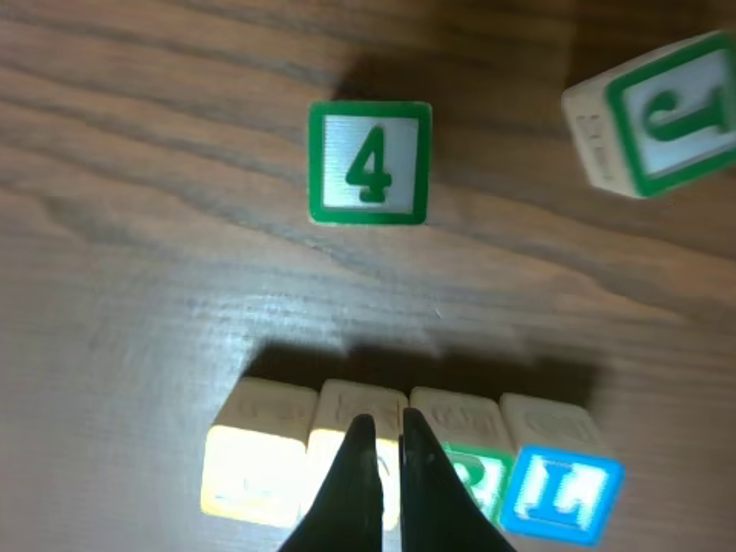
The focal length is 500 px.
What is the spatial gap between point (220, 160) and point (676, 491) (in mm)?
196

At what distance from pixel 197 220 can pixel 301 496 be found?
9.1 centimetres

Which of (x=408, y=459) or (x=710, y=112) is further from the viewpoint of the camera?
(x=710, y=112)

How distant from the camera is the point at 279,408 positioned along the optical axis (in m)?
0.16

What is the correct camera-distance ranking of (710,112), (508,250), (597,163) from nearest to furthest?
(710,112), (597,163), (508,250)

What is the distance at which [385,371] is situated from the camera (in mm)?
171

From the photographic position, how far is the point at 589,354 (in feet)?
0.54

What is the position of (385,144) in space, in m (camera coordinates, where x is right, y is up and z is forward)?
(0.004, 0.032, 0.121)

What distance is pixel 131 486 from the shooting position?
0.19m

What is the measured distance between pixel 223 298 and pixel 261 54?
0.253ft

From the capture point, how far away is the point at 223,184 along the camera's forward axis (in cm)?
15.6

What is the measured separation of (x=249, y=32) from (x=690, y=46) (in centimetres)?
11.5

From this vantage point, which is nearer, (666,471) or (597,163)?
(597,163)

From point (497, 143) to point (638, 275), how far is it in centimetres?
6.2

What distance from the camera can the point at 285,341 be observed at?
0.17 metres

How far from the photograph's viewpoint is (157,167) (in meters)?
0.16

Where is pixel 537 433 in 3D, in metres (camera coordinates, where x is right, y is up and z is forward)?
(0.050, -0.046, 0.146)

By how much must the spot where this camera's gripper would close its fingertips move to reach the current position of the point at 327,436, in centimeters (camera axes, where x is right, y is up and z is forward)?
(-1.3, -1.2, 4.9)

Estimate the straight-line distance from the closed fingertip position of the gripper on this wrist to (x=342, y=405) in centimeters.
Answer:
6.2

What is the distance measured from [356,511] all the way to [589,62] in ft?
0.45

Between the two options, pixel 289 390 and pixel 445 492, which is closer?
pixel 445 492

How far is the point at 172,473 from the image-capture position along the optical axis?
187mm

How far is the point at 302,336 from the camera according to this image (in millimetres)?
169

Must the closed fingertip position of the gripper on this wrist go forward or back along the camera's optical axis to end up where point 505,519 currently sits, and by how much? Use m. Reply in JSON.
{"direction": "forward", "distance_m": 0.047}

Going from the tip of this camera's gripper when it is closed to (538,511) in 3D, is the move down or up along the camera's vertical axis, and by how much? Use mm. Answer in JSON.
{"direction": "down", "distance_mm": 33}

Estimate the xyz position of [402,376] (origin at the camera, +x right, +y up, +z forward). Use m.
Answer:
(0.012, -0.034, 0.171)

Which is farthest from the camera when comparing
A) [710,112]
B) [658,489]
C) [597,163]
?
[658,489]
